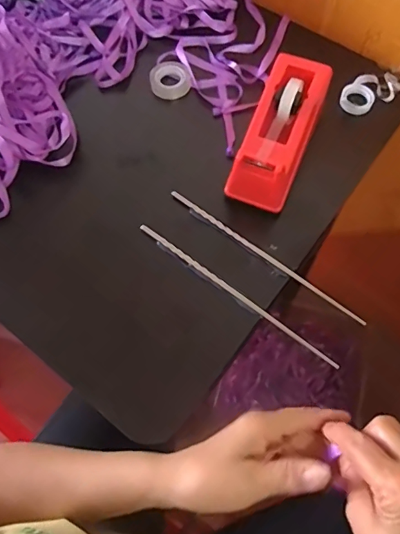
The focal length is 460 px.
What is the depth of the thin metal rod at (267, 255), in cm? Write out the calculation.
Edges: (171, 193), (366, 323)
Physical size ≈ 22.8 cm
Size in the image = √((366 − 171)² + (323 − 193)²) = 234 px
Depth = focal length × physical size ÷ size in the image = 460 × 22.8 ÷ 234 = 44.8 cm
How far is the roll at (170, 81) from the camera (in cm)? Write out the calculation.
Edges: (149, 80), (191, 80)
Physical size ≈ 5.0 cm
Size in the image = 191 − 149 = 42 px
Depth = focal length × physical size ÷ size in the image = 460 × 5.0 ÷ 42 = 54.8 cm
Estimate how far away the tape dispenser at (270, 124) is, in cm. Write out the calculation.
Edges: (306, 60), (250, 205)
Physical size ≈ 15.8 cm
Size in the image = √((306 − 250)² + (205 − 60)²) = 155 px
Depth = focal length × physical size ÷ size in the image = 460 × 15.8 ÷ 155 = 46.9 cm
